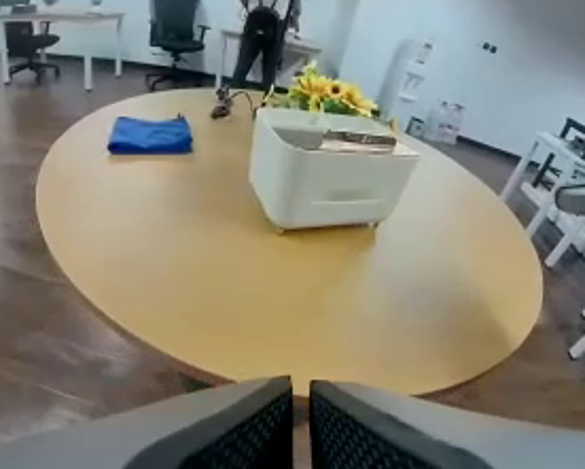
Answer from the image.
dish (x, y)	Dish not found.
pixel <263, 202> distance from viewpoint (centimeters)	37.7
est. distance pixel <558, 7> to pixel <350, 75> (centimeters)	267.9
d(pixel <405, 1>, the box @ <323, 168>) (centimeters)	363.7
